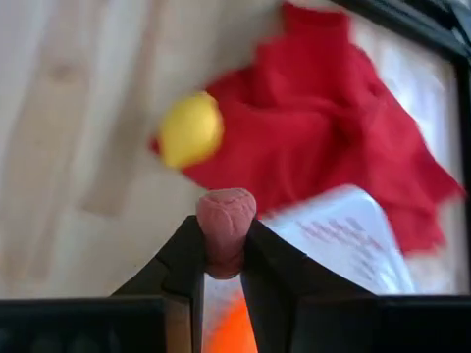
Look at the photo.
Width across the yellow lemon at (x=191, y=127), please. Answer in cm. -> 4.8 centimeters
